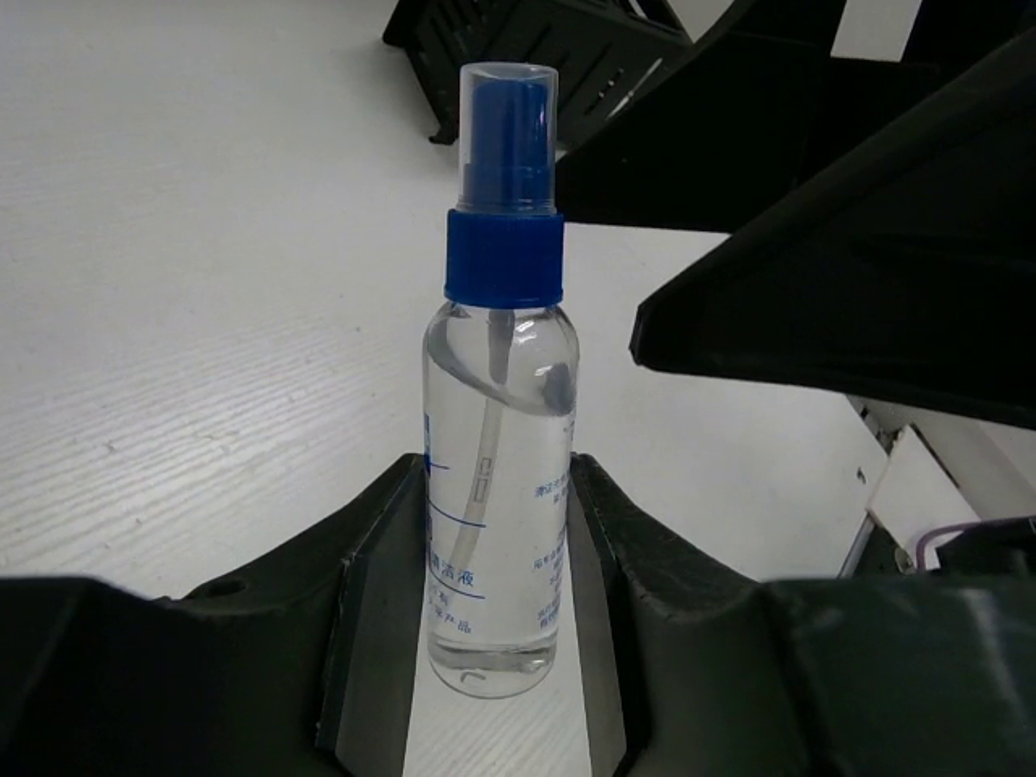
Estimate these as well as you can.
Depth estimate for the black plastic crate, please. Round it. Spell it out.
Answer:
Forty-six centimetres
